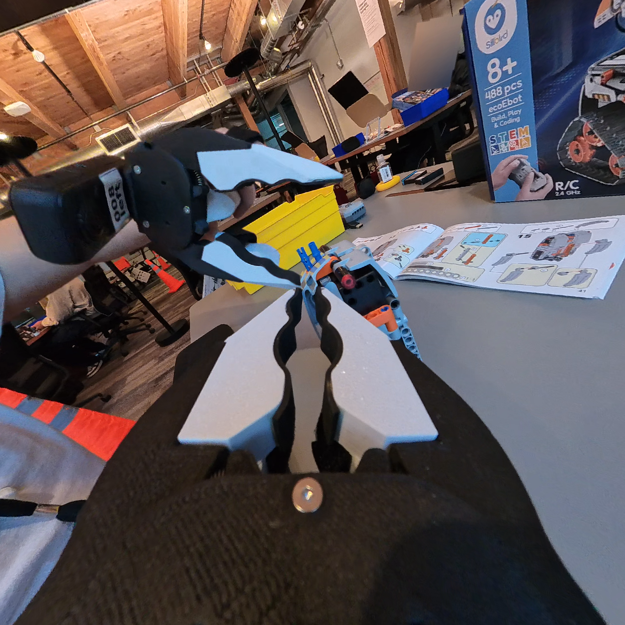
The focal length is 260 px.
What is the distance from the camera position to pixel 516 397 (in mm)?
165

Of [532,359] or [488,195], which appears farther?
[488,195]

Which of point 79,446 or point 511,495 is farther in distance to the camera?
point 79,446

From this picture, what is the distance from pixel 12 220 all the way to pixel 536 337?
0.554 meters

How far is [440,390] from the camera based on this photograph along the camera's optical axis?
76 mm

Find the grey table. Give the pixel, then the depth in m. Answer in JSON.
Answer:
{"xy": [507, 389], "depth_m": 0.171}

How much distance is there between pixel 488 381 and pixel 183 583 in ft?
0.655

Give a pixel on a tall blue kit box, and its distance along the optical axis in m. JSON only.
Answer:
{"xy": [558, 101], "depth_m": 0.264}

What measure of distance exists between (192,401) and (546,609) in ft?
0.257

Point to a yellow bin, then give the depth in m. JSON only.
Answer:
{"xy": [304, 216], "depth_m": 0.550}

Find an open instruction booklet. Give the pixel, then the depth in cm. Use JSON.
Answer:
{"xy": [507, 253], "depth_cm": 27.6}

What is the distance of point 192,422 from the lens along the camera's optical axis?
6.8cm

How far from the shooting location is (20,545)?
180mm

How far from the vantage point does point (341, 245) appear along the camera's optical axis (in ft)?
0.604

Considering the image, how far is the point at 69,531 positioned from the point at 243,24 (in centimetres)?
677.8

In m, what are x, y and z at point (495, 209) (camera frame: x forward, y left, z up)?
(0.370, -0.258, 0.145)

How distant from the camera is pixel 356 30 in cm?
489.2

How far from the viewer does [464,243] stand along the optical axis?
1.052 ft

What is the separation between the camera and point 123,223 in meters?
0.198

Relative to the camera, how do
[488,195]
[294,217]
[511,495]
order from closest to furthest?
[511,495]
[488,195]
[294,217]

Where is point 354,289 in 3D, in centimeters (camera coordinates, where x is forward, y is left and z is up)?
(15.4, -2.5, 1.3)
